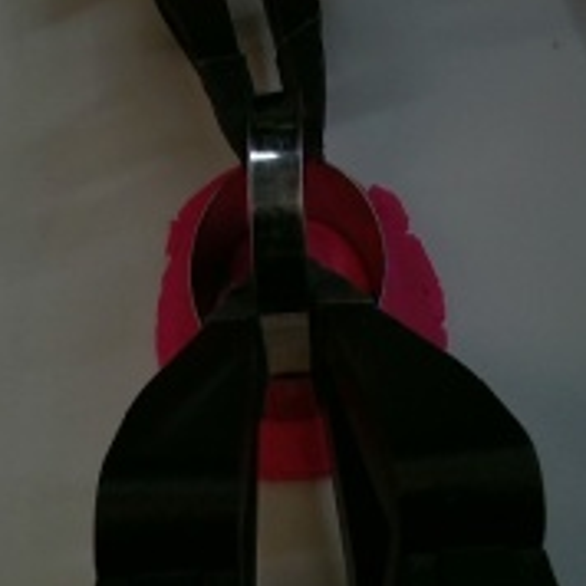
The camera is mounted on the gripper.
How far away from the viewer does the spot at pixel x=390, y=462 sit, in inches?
3.0 in
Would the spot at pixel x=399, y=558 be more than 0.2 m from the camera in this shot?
no
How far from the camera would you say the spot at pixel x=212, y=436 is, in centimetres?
8.0 cm
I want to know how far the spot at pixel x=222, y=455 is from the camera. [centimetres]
7.6 cm
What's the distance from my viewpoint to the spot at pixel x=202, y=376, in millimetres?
97 mm
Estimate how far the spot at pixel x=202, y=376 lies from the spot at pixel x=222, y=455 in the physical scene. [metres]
0.022 m
